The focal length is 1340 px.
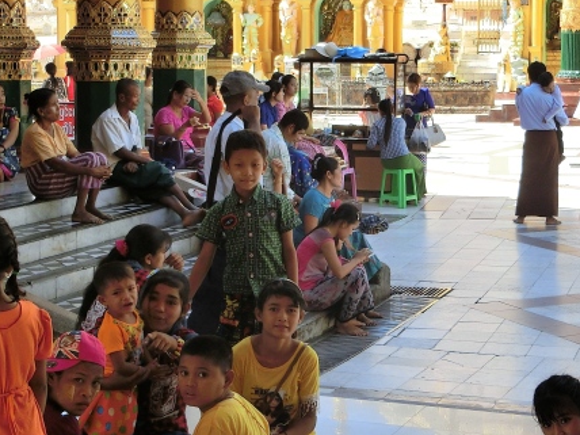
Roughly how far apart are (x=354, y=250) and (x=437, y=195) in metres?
6.58

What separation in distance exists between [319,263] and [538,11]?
25.1 m

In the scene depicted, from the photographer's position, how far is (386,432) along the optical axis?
21.0ft

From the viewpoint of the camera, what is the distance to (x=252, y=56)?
114ft

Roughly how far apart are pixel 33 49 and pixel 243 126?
433 centimetres

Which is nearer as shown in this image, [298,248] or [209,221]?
[209,221]

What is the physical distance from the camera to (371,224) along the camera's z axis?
12.3 meters

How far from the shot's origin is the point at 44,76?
34.0m

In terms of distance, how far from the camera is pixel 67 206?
9557mm

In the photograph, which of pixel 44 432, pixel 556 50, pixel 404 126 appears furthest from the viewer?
pixel 556 50

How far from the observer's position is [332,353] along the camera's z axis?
813cm

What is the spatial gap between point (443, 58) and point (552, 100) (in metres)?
20.7

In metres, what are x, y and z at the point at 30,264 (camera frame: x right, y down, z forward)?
(-1.59, 0.29, 8.29)

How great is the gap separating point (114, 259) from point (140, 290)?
0.63 ft

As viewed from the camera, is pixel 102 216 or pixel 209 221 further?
pixel 102 216

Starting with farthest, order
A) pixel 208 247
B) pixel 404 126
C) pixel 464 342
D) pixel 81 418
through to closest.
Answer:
pixel 404 126 → pixel 464 342 → pixel 208 247 → pixel 81 418

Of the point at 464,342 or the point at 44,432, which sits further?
the point at 464,342

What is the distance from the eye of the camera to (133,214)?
975 centimetres

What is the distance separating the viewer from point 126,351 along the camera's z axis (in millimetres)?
5337

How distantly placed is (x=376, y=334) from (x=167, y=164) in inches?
153

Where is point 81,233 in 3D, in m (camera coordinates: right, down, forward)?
(-1.38, 0.11, 8.94)

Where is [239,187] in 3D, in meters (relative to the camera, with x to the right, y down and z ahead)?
(-0.25, -0.15, 6.58)

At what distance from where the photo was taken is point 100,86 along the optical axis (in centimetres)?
1093
